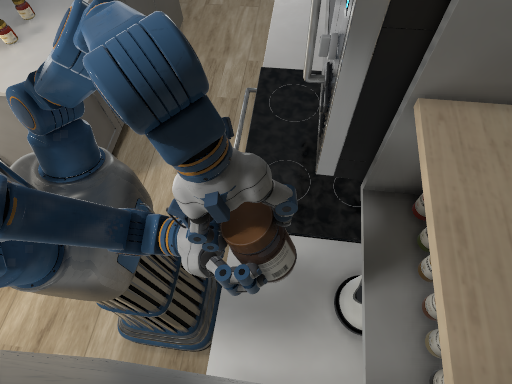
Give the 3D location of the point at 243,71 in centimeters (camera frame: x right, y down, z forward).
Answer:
(-10.8, -103.8, 286.6)

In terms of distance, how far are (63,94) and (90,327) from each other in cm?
172.9

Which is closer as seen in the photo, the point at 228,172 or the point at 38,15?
the point at 228,172

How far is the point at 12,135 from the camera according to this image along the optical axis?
1.940 meters

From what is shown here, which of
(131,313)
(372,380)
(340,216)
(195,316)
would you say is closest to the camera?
(372,380)

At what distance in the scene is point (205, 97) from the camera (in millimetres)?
279

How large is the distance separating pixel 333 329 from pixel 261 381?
26.1 centimetres

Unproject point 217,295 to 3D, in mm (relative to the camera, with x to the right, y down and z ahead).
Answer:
(-213, 573, 1841)

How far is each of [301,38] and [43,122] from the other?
133.4cm

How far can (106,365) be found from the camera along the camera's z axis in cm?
37.1

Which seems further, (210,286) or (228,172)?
(210,286)

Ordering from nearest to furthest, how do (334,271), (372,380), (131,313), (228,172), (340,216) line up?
(228,172) < (372,380) < (334,271) < (340,216) < (131,313)

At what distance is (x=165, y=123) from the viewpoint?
0.898 ft

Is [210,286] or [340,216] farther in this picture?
[210,286]

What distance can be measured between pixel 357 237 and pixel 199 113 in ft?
3.222

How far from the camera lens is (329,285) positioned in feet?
3.553

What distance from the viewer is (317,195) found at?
1232mm

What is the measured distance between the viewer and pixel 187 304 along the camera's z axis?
154.3 centimetres

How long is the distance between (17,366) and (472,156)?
498 millimetres

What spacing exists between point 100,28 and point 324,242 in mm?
984

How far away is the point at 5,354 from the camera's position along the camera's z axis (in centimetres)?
29.5

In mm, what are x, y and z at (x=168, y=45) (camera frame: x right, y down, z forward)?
(-60, -101, 228)

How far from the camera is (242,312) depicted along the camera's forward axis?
1.053 meters
